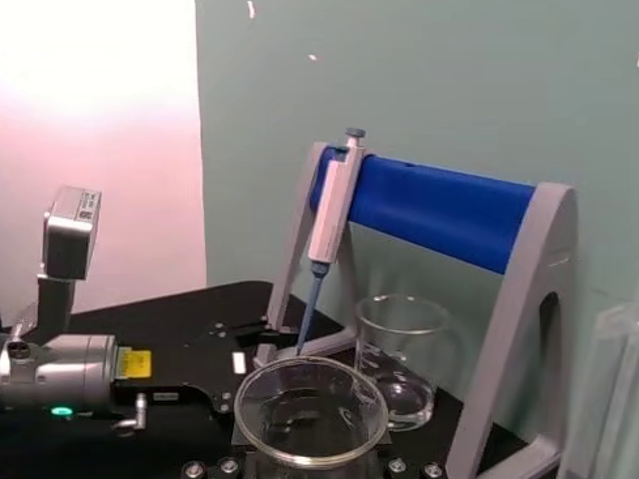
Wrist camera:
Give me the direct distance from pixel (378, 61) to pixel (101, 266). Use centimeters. 71.1
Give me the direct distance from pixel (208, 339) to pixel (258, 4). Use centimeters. 60.1
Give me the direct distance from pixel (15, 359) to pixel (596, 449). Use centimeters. 44.2
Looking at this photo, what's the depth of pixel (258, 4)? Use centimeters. 80.7
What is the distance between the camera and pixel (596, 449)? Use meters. 0.414
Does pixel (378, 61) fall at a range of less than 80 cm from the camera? Yes
